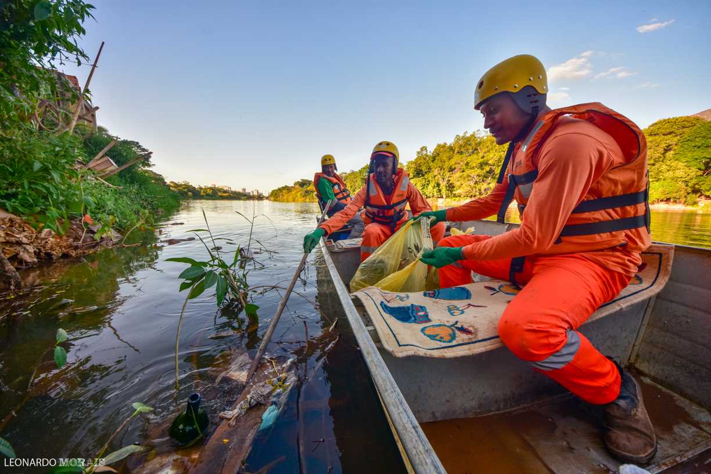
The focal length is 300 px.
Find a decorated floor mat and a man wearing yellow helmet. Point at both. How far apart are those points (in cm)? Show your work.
Decorated floor mat: at (478, 310), depth ≈ 97.3 cm
Man wearing yellow helmet: at (561, 237), depth ≈ 93.8 cm
Gap in the image plane ≈ 34.3 cm
Depth gap = 97.3 − 93.8 = 3.5 cm
Total distance = √(gap in the image plane² + depth gap²) = √(34.3² + 3.5²) = 34.5 cm
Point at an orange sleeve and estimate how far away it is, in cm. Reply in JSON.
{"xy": [549, 197], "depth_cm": 84.4}
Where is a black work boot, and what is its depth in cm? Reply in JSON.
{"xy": [629, 424], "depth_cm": 81.6}
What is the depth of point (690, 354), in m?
1.020
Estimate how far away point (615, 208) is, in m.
0.900
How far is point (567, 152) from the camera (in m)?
0.825
